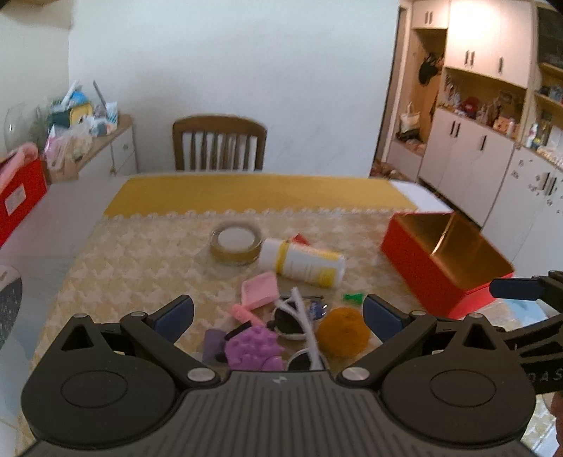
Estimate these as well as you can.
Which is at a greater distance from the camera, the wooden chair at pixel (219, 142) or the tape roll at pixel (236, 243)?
the wooden chair
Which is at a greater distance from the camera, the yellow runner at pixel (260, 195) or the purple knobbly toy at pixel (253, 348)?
the yellow runner
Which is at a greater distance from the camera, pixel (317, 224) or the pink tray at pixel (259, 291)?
pixel (317, 224)
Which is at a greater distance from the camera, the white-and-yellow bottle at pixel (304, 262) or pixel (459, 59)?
pixel (459, 59)
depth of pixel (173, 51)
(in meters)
0.880 meters
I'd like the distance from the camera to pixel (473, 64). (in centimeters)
143.6 centimeters
